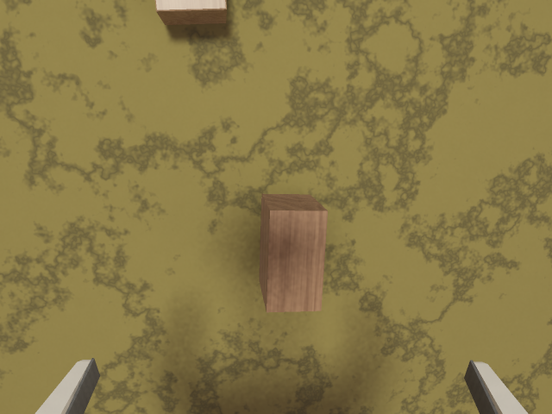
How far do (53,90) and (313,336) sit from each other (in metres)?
0.247

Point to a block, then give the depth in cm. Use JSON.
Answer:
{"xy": [291, 252], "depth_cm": 24.8}

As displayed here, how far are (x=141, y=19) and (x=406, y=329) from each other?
29.2cm

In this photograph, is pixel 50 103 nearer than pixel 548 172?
Yes

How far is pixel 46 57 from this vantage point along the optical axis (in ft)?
0.827

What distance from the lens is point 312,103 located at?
11.00 inches

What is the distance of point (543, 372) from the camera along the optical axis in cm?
35.6

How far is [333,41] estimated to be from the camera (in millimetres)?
272

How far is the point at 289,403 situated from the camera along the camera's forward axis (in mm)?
330

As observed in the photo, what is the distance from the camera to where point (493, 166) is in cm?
30.7

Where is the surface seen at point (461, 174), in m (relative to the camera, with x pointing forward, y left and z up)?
(0.305, -0.137, 0.024)

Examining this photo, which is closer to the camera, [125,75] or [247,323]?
[125,75]

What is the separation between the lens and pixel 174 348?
0.306 m

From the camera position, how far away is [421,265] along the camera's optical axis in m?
0.318

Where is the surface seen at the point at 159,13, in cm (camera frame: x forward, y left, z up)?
(22.5, 6.4, 10.5)

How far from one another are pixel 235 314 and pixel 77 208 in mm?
133

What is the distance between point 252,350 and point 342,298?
0.260ft

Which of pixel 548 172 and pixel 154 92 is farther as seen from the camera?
pixel 548 172
